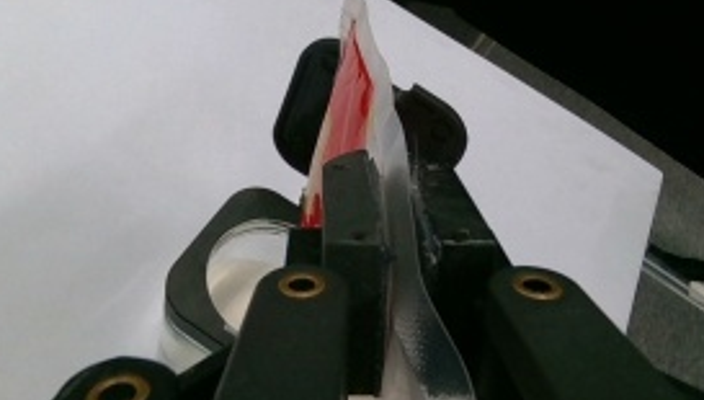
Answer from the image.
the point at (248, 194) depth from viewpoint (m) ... 0.251
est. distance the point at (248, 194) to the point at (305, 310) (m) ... 0.186
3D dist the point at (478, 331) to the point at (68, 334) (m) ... 0.252
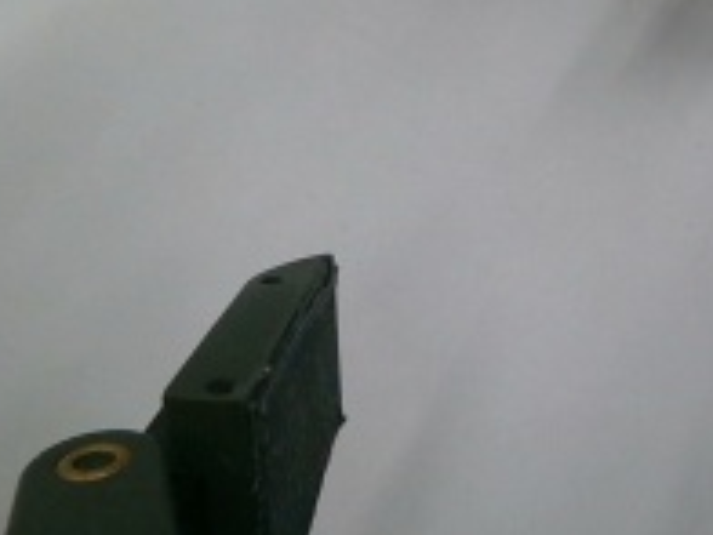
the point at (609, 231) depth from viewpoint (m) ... 0.197
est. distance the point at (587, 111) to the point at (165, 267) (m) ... 0.118
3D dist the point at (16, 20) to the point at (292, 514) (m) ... 0.174
